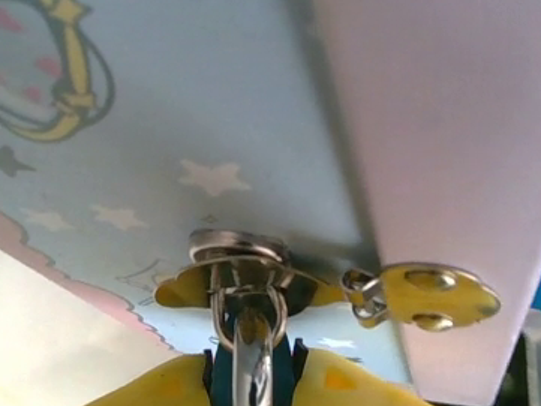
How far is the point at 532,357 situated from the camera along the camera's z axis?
202mm

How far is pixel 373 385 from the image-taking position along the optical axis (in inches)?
3.09

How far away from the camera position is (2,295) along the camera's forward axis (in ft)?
0.40

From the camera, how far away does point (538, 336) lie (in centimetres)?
20.4

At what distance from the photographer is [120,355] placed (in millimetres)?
169

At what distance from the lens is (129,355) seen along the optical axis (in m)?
0.17

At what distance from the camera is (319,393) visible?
0.08 meters

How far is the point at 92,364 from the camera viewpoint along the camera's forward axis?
0.16 meters

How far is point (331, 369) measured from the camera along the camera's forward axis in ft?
0.27
